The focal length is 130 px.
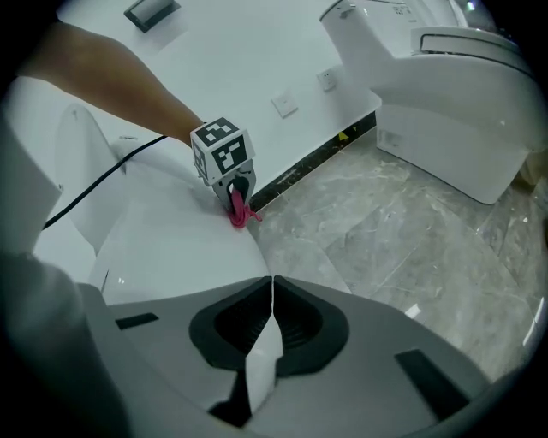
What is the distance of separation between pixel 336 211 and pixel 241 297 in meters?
0.453

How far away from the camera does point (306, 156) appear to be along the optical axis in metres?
0.604

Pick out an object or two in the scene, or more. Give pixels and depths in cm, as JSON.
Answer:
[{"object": "red cloth", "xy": [236, 212], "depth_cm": 28.7}]

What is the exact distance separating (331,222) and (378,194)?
0.652ft

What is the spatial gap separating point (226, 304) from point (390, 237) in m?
0.425

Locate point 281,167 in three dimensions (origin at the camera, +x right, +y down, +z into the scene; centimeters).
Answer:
(2.7, -24.1, 60.4)

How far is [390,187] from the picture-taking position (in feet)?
1.211

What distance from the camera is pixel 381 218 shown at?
338 millimetres

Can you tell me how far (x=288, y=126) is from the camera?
0.495m

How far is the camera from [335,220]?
16.98 inches

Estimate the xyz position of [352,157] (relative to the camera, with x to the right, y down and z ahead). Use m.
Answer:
(0.378, -0.291, 0.552)

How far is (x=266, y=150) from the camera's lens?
0.536 m

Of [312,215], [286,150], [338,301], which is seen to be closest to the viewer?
[338,301]

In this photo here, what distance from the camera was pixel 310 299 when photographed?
0.067 m

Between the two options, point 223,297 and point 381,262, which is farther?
point 381,262

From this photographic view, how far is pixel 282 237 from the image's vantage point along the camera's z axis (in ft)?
1.706

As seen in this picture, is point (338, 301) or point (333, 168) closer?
point (338, 301)

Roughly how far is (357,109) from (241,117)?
60.9 centimetres
